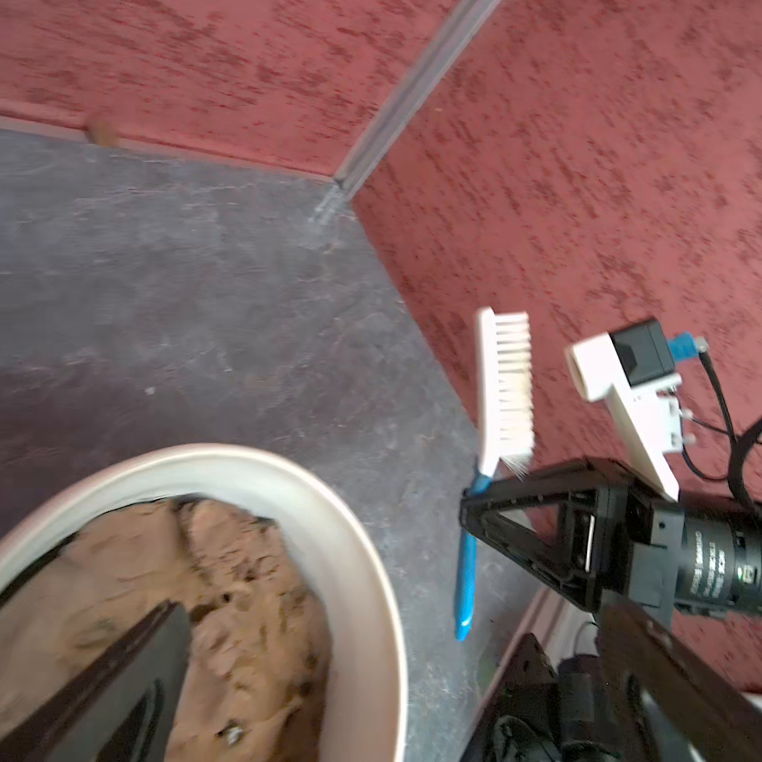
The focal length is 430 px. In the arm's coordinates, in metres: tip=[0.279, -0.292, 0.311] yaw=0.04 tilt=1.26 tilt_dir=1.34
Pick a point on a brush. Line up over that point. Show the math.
Brush: at (505, 390)
Going straight down, the gripper lands at: (91, 710)
Gap right in the image: about 0.108 m
Gap up in the image: about 0.133 m
Image right, in the arm's axes = (cos(yaw), sin(yaw)) = (cos(0.04), sin(0.04)) = (0.999, 0.040)
Image up, in the arm's axes = (-sin(yaw), cos(yaw)) = (-0.040, 0.999)
Move = gap right * image right + gap up * image up = 0.108 * (0.999, 0.040) + 0.133 * (-0.040, 0.999) = (0.103, 0.137) m
New position = tip + move = (0.279, -0.292) + (0.103, 0.137) = (0.382, -0.155) m
Distance to move = sqrt(0.103^2 + 0.137^2) = 0.171 m
Lined up before the move (within 0.02 m)? 0.171 >= 0.02, so no
